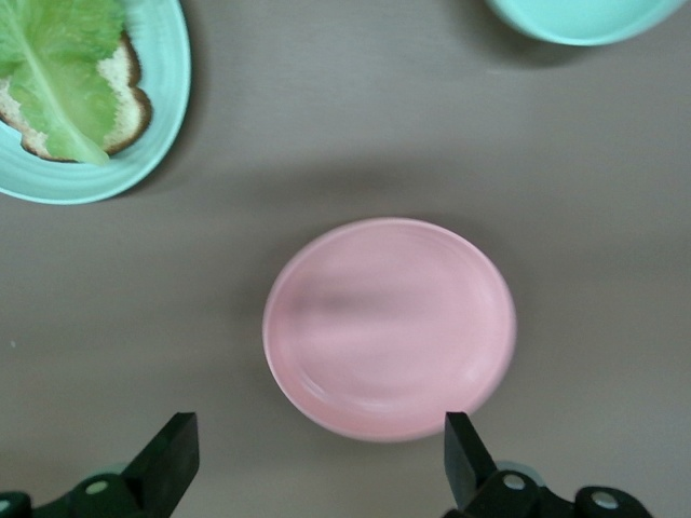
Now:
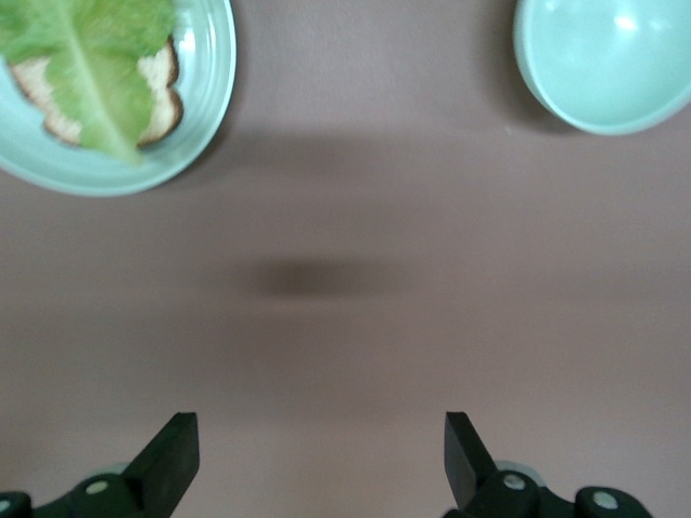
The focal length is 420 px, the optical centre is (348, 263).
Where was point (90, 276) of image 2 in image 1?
[92, 292]
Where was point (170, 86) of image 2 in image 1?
[133, 86]
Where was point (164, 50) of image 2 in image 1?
[120, 49]
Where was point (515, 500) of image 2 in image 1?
on the gripper
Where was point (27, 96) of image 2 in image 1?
[3, 119]
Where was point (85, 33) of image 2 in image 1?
[39, 43]
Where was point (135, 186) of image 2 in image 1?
[114, 191]
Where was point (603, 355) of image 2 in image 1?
[656, 314]
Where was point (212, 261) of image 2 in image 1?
[206, 261]
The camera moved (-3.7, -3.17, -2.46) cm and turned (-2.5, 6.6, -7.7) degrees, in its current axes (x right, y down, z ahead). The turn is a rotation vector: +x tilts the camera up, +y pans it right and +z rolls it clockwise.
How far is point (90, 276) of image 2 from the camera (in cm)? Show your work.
Same point in image 1: (92, 292)
Lens distortion: small
Corrected for the turn = (92, 292) rotated by (2.5, -6.6, 7.7) degrees = (20, 234)
Disparity in x = 20 − 90 = -70 px
Pixels from centre = 20 − 348 = -328 px
Depth = (focal length × move right − pixels from centre × move ahead) ÷ disparity = (420 × (-3.7) − (-328) × (-2.46)) ÷ (-70) = (-1554 − 806.88) ÷ (-70) = -2360.88 ÷ (-70) = 33.7 cm
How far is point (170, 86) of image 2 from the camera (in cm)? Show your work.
Same point in image 1: (133, 86)
Lens distortion: small
Corrected for the turn = (133, 86) rotated by (2.5, -6.6, 7.7) degrees = (92, 18)
Disparity in x = 92 − 170 = -78 px
Pixels from centre = 92 − 348 = -256 px
Depth = (focal length × move right − pixels from centre × move ahead) ÷ disparity = (420 × (-3.7) − (-256) × (-2.46)) ÷ (-78) = (-1554 − 629.76) ÷ (-78) = -2183.76 ÷ (-78) = 28.0 cm
